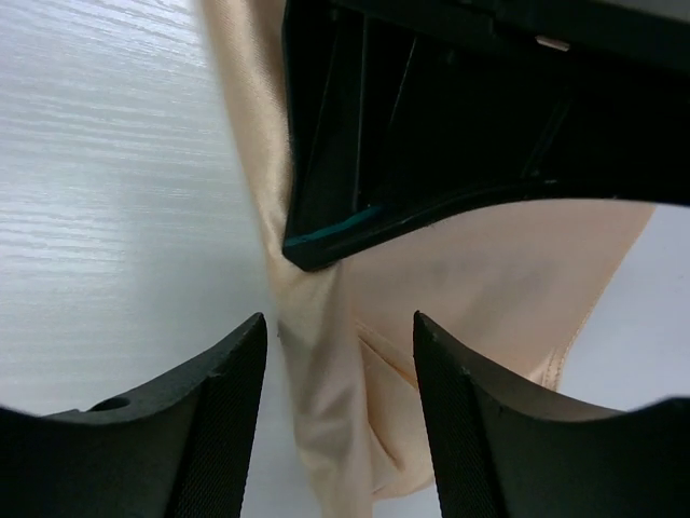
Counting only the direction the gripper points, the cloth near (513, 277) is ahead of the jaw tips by 0.039 meters.
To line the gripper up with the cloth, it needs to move 0.082 meters right.
